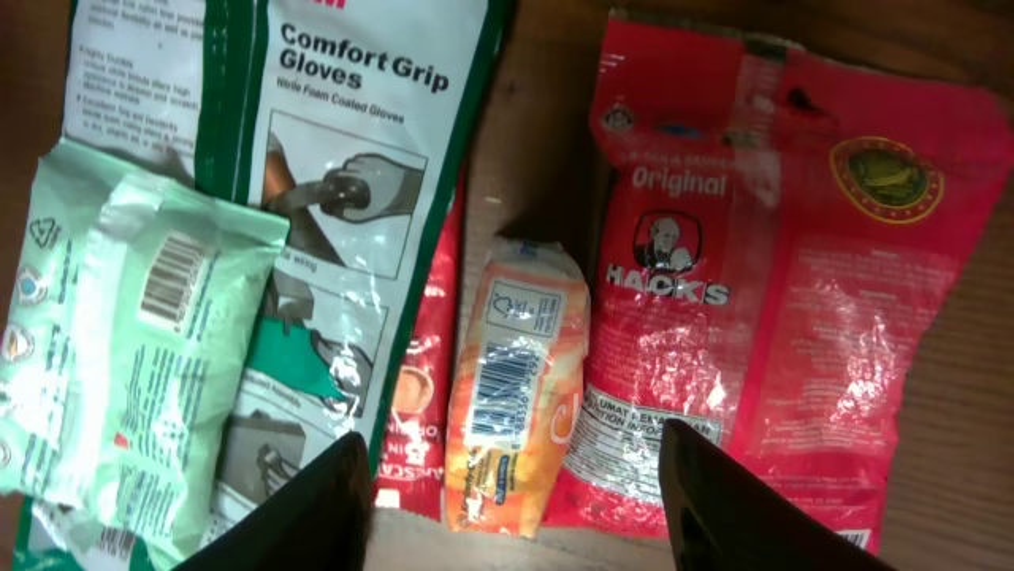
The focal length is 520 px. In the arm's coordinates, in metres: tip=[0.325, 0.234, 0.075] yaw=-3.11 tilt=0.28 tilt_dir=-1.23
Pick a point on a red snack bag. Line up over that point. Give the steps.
Red snack bag: pixel (811, 168)
Where the gripper would land: (514, 403)
Gap right in the image: about 0.076 m
Gap up in the image: about 0.058 m
Image right, in the arm's axes = (cos(yaw), sin(yaw)) = (cos(-3.11), sin(-3.11)) = (-1.000, -0.032)
Image up, in the arm's axes = (-sin(yaw), cos(yaw)) = (0.032, -1.000)
Move = gap right * image right + gap up * image up = 0.076 * (-1.000, -0.032) + 0.058 * (0.032, -1.000) = (-0.074, -0.060) m
New position = tip + move = (0.325, 0.234) + (-0.074, -0.060) = (0.251, 0.174) m
Distance to move = sqrt((-0.074)^2 + (-0.060)^2) = 0.095 m
Lined up before the move (within 0.02 m)? 0.095 >= 0.02, so no
